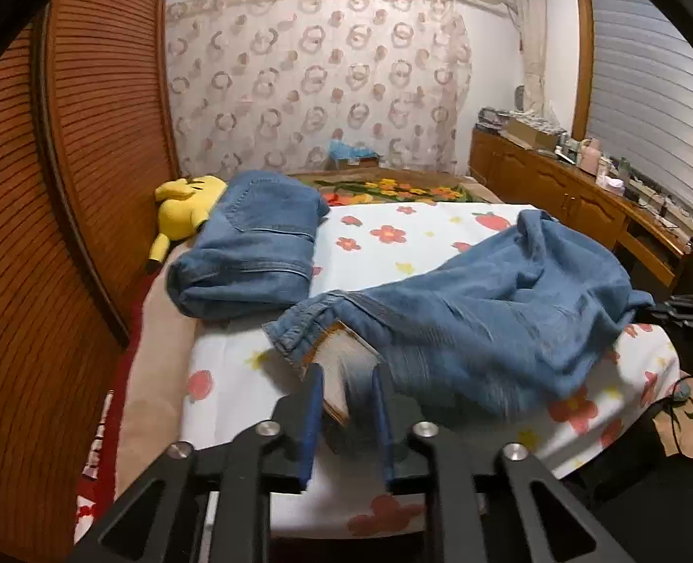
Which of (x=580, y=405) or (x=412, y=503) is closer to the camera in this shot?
(x=412, y=503)

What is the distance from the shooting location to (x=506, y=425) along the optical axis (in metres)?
0.186

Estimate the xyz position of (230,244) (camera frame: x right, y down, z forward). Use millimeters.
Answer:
(-124, -41, 302)

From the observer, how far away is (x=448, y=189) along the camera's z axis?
4.493 ft

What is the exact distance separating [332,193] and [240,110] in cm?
111.4

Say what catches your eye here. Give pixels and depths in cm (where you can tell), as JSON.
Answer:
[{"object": "wooden sideboard", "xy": [571, 195], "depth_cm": 125.3}, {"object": "brown louvred wardrobe doors", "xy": [68, 219]}, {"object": "patterned curtain", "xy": [308, 85], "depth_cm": 166.6}, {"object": "yellow plush toy", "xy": [188, 205], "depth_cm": 81.9}, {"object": "flowered white sheet", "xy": [404, 233], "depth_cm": 44.0}, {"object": "blue denim pants", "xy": [475, 305]}]

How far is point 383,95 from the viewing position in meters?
1.783

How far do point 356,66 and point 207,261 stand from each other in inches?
78.62

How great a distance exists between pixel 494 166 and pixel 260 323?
2.142 m

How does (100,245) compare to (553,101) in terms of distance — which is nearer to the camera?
(100,245)

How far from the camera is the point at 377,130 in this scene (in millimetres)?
1928

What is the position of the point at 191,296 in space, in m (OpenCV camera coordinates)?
(-0.151, 0.012, 0.262)

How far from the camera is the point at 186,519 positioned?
4.3 centimetres

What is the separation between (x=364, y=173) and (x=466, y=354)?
4.559ft

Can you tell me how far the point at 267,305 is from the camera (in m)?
0.284

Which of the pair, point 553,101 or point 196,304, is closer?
point 196,304

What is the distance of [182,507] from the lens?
44 mm

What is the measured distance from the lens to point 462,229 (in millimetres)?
461
